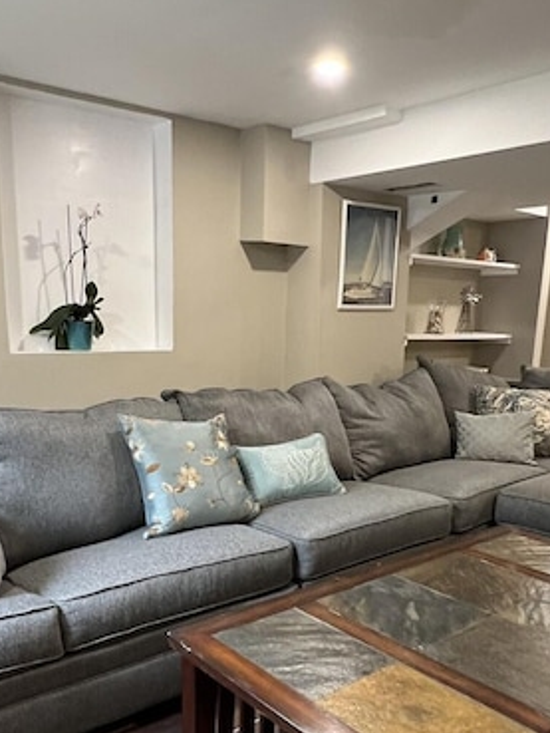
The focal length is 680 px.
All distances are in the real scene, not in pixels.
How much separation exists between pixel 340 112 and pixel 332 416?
1.54 meters

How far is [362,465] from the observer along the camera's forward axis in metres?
3.28

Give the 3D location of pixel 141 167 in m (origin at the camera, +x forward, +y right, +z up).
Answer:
(3.84, -0.72, 1.02)

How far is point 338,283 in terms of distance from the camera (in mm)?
4210

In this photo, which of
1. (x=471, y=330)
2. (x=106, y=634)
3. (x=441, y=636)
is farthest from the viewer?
(x=471, y=330)

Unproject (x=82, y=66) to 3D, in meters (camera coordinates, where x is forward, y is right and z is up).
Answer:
(3.04, -0.81, 1.21)

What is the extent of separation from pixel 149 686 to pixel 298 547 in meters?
0.71

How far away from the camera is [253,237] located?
4025mm

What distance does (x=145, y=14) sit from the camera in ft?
8.24

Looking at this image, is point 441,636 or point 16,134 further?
point 16,134

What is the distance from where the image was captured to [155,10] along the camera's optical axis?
8.13 ft

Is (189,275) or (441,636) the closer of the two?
(441,636)

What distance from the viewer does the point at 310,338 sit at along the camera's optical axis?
4156 mm

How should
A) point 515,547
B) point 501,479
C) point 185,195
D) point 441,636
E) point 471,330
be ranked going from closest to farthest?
point 441,636, point 515,547, point 501,479, point 185,195, point 471,330

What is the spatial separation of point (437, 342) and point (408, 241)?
1.04 m

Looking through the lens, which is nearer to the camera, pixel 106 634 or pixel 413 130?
pixel 106 634

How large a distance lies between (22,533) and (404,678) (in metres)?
1.35

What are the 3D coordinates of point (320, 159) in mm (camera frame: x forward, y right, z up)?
(4066, 247, 1112)

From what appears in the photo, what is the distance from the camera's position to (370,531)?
255 centimetres

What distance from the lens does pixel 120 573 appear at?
195 cm

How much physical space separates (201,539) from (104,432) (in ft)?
1.78

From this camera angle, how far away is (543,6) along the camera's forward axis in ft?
7.83

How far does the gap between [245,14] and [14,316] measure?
68.2 inches
